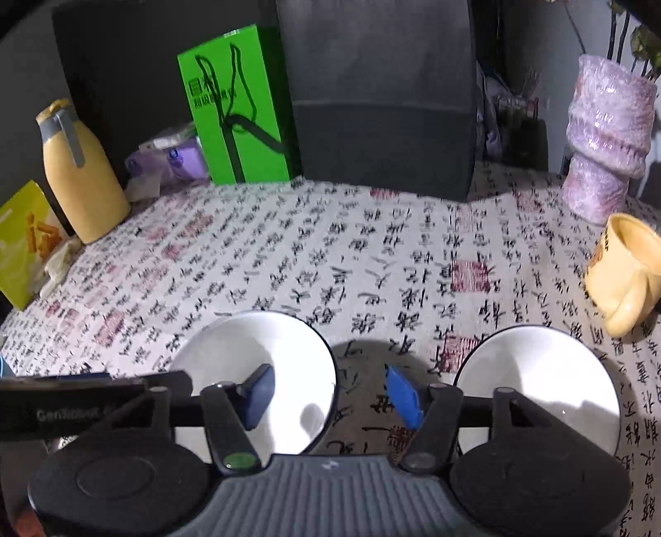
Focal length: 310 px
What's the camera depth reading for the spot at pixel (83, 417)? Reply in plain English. Maybe 93 millimeters.
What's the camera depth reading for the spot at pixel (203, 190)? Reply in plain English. Maybe 544 millimeters.
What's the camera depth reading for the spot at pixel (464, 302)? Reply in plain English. Maybe 266 millimeters.
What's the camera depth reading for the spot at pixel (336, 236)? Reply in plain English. Maybe 364 millimeters.
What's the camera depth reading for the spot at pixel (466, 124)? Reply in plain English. Maybe 300 millimeters.
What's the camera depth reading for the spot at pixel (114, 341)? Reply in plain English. Maybe 300 millimeters.
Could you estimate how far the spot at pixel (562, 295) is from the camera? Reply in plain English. The spot at pixel (562, 295) sits about 253 millimeters away.
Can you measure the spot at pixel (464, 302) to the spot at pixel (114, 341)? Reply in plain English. About 388 millimeters.
